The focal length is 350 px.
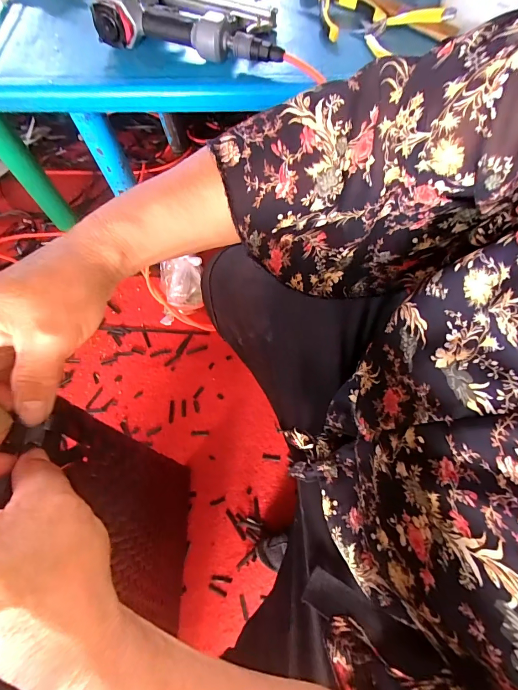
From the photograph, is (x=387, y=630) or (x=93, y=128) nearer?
(x=387, y=630)

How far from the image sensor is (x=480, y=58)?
7.03 inches

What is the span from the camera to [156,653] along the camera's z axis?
0.494 ft

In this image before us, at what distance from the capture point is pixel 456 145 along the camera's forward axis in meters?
0.20

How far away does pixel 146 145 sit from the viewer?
1.23 metres

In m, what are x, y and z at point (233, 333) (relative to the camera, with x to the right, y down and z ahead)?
(-0.034, -0.016, 0.471)

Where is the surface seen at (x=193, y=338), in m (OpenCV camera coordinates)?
(-0.168, -0.017, 0.902)

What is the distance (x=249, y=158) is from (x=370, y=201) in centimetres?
9.3

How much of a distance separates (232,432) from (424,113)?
72.3 centimetres

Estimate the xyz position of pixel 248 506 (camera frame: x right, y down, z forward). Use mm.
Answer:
(-24, 339, 757)

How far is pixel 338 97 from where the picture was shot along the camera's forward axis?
21.0 centimetres

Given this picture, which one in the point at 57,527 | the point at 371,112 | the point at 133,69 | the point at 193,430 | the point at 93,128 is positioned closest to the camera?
the point at 57,527

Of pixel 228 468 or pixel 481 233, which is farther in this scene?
pixel 228 468

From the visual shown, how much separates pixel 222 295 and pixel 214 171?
27.3 centimetres

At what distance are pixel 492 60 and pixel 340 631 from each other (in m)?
0.35

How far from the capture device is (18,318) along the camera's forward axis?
169 millimetres

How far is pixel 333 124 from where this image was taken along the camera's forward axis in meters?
0.21

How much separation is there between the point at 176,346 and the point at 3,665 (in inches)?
30.86

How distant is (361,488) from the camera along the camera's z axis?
0.30 metres

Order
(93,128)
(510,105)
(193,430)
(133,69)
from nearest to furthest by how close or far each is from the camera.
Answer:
(510,105)
(133,69)
(93,128)
(193,430)

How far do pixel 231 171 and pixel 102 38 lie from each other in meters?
0.55

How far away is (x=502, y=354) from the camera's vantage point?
0.646 feet
